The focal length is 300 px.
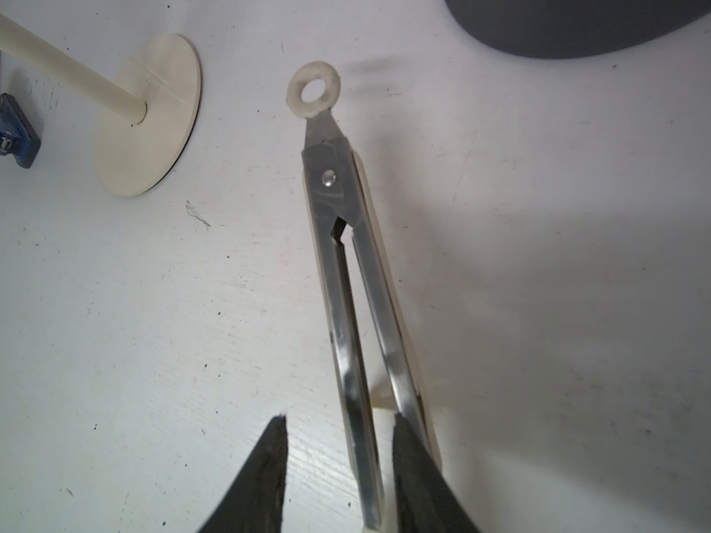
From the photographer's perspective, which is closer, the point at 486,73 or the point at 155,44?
the point at 486,73

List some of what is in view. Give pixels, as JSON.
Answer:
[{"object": "hanging ring", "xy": [313, 109]}]

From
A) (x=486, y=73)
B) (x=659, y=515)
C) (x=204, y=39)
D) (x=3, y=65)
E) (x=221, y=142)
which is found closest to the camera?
(x=659, y=515)

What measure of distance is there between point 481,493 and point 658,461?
0.200 feet

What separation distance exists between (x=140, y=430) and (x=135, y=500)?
4.2 centimetres

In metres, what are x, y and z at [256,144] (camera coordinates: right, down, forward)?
(-0.069, -0.078, 0.201)

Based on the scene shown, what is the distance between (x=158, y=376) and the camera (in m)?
0.204

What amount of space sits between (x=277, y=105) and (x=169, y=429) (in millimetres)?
216

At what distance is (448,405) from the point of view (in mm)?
137

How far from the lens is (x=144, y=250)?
0.228 m

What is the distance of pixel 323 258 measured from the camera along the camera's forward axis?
10.6 cm

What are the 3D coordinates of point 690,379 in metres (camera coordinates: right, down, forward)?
(0.116, 0.037, 0.113)

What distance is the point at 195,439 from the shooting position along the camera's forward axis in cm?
18.5

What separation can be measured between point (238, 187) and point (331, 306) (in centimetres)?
13.8

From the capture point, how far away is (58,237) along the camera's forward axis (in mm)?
279

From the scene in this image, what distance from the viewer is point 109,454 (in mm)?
211

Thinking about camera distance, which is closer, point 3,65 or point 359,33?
point 359,33

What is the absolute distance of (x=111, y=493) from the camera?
0.672 ft
